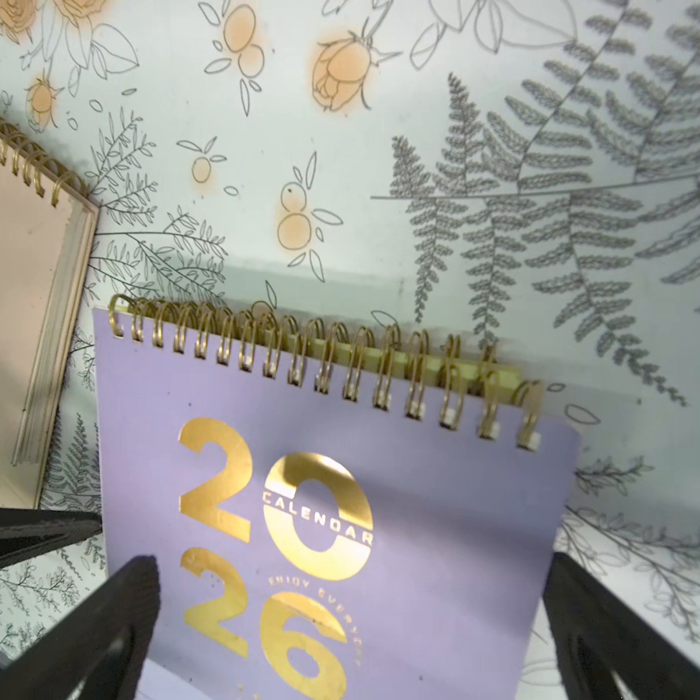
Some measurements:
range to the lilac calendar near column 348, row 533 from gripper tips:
13 millimeters
